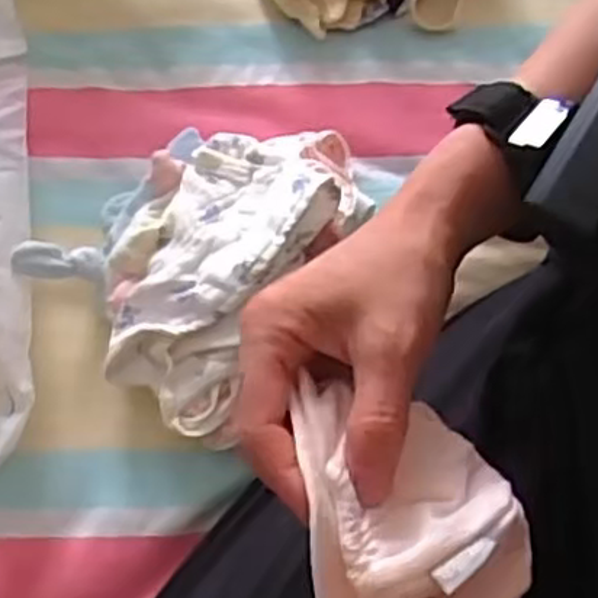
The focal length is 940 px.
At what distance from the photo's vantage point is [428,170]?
37.5cm

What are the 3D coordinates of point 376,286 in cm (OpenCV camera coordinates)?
(3.0, -0.5, 35.3)

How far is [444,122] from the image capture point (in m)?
0.601

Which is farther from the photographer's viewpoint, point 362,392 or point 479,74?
point 479,74

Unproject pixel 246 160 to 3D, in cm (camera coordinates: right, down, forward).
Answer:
(-3.2, -8.5, 56.6)

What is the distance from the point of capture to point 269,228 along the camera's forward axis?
0.517 metres

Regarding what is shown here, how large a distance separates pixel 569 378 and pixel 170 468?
0.235 m

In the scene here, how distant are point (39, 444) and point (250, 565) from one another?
0.168 m

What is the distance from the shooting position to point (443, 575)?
1.080ft

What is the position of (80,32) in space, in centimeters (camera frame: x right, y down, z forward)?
(-15.1, -18.5, 64.2)

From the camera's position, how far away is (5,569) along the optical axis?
54.7 cm

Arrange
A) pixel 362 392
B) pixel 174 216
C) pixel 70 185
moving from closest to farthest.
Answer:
1. pixel 362 392
2. pixel 174 216
3. pixel 70 185

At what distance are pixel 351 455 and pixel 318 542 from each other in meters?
0.031

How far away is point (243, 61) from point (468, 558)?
0.396 meters

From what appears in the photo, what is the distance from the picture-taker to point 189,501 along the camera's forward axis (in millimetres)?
533

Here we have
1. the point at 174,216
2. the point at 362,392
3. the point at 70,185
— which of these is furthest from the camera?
the point at 70,185

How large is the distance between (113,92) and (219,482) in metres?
0.269

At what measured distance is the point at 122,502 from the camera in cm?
54.3

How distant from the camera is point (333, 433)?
34.8cm

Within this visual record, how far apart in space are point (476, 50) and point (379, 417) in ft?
1.154

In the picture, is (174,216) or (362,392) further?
(174,216)

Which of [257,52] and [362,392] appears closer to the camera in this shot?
[362,392]

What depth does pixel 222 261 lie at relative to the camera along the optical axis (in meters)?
0.523
